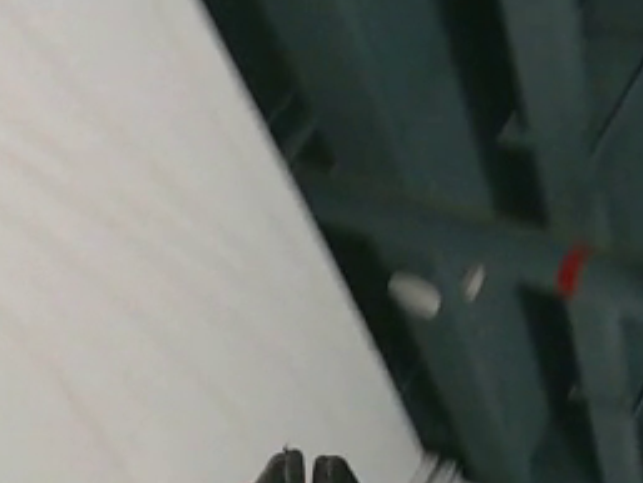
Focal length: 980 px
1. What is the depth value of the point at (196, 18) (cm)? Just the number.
50.3
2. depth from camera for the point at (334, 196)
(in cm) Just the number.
309.7
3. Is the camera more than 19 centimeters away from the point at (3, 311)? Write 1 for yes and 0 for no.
1
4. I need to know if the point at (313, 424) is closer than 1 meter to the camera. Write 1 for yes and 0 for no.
1
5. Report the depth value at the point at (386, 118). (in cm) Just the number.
299.4
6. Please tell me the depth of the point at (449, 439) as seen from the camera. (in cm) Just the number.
448.1
